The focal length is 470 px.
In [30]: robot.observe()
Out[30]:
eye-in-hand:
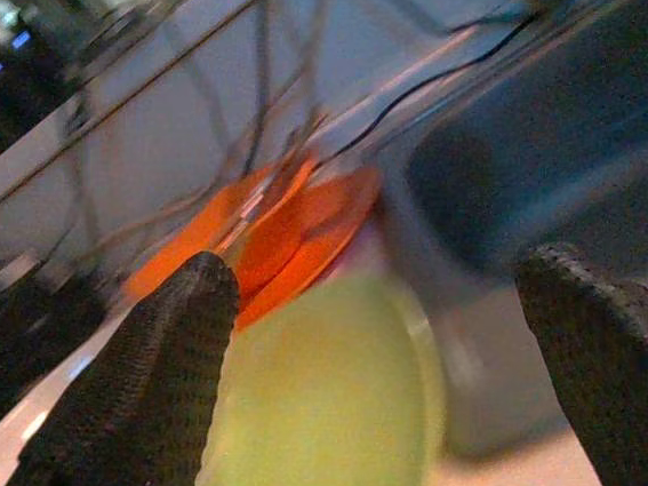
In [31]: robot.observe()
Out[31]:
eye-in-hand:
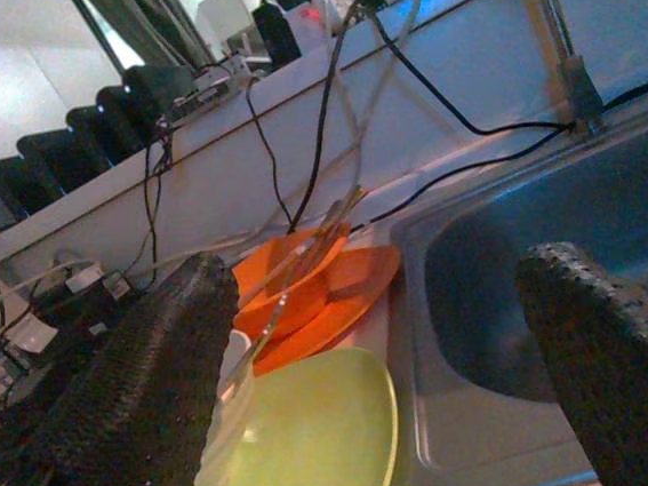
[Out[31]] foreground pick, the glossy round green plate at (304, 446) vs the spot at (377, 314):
The glossy round green plate at (304, 446).
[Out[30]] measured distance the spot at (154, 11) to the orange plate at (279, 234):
30.0cm.
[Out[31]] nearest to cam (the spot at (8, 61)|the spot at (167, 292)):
The spot at (167, 292).
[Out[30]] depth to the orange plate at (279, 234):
37.8cm.
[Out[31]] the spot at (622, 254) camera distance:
51.5cm.
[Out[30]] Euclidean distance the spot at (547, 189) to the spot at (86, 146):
55.6cm.
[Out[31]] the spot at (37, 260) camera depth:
78.4cm.
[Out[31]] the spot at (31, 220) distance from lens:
74.6cm.
